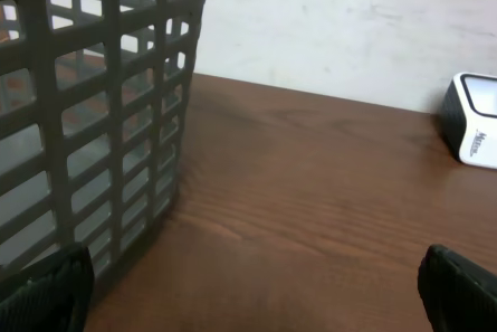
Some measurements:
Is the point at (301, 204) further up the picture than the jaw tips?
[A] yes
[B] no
A
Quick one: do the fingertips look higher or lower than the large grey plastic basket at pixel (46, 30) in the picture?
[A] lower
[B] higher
A
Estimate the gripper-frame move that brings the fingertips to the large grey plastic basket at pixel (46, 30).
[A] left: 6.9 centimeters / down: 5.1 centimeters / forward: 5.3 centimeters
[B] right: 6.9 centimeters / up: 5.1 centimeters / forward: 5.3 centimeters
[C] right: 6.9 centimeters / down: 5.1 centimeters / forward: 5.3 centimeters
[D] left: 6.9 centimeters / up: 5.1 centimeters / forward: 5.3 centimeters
D
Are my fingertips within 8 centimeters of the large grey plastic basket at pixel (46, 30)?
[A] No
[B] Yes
A
